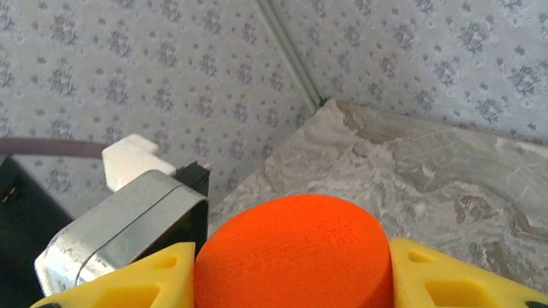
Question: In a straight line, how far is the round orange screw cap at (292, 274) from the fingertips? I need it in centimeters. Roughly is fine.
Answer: 2

